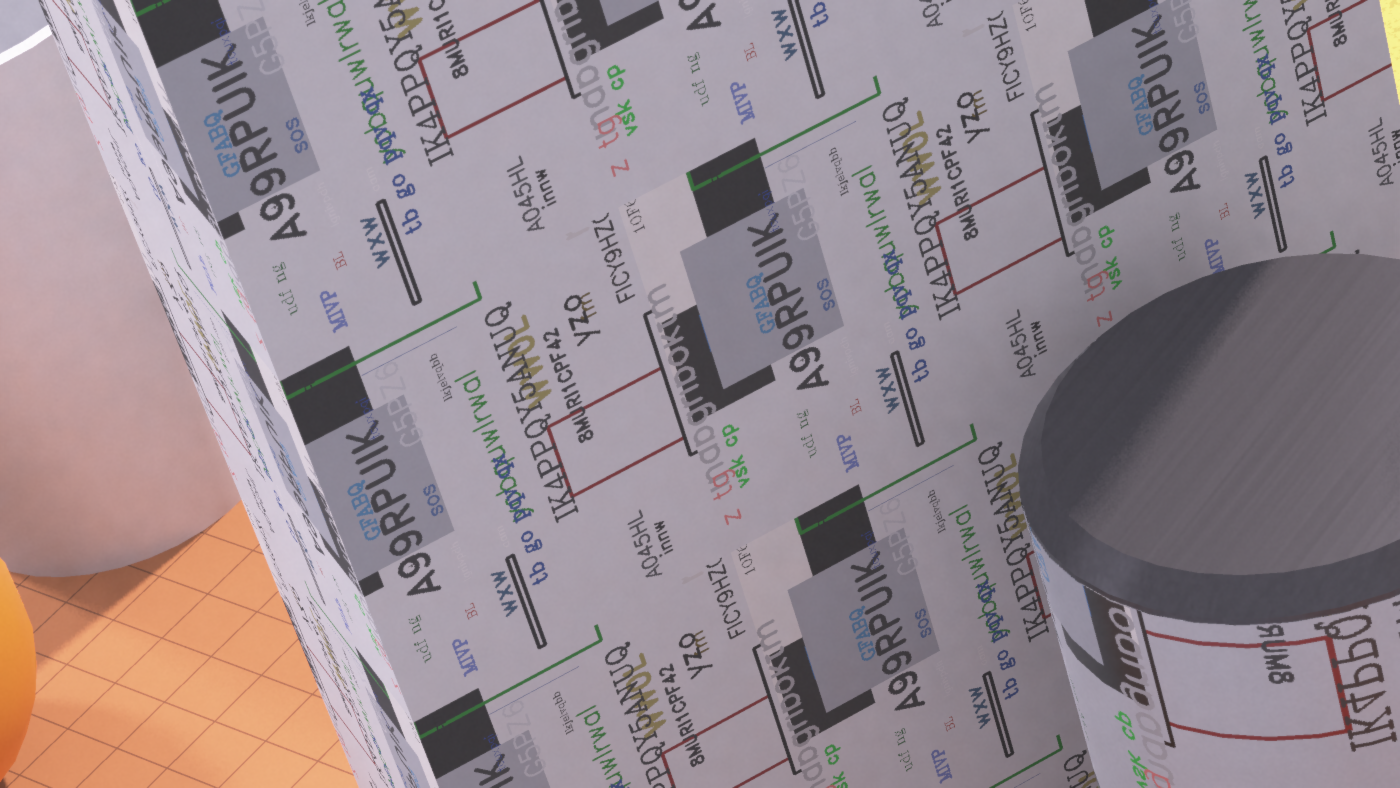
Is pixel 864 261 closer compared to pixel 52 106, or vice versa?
pixel 864 261

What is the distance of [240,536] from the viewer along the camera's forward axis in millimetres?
837

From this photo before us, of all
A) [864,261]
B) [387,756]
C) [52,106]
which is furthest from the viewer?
[52,106]

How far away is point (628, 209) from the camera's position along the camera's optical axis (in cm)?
61.6

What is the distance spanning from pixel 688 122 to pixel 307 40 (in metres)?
0.06

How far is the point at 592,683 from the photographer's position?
2.137 ft

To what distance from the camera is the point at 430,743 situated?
64.3 cm

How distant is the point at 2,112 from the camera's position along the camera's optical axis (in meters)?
0.77

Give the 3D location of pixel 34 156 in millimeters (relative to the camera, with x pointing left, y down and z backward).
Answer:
(111, -40, -775)

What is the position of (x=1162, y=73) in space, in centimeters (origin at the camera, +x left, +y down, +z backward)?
(-6.4, -4.5, -64.6)

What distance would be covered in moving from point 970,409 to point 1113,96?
0.05 m

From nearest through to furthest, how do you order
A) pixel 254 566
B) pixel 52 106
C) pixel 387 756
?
pixel 387 756
pixel 52 106
pixel 254 566

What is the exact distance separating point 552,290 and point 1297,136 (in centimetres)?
11.7

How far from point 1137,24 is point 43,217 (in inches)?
8.83

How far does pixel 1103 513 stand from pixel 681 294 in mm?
65

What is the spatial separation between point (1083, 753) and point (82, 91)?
0.602ft

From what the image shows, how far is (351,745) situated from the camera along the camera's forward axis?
2.333 feet

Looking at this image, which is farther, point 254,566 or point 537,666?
point 254,566

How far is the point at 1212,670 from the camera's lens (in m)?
0.60

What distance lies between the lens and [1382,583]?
590 millimetres

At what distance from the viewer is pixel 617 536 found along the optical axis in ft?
2.10

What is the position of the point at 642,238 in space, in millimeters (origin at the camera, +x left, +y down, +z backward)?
(8, -21, -619)
